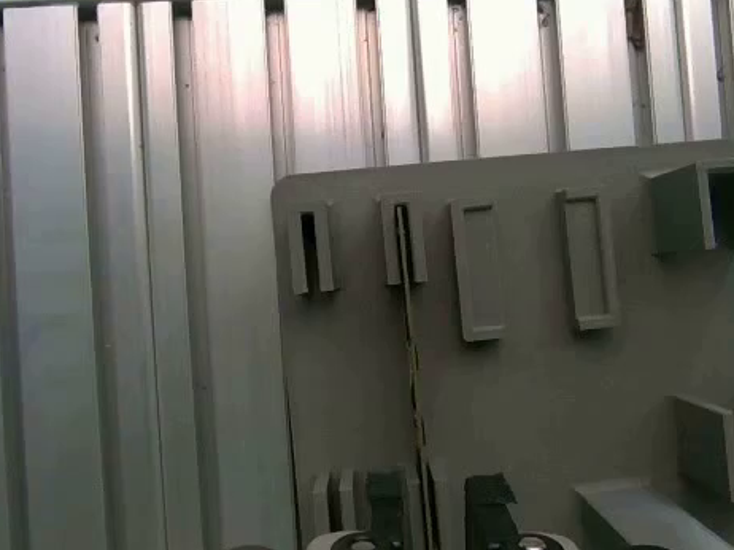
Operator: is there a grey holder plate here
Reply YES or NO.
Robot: YES
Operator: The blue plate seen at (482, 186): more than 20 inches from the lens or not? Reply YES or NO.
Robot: There isn't a blue plate in this view.
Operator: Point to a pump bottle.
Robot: I'd need a view that shows the pump bottle, and this one doesn't.
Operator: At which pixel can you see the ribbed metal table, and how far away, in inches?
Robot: (80, 266), 10.7 inches
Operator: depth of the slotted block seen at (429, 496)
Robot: 9.7 inches
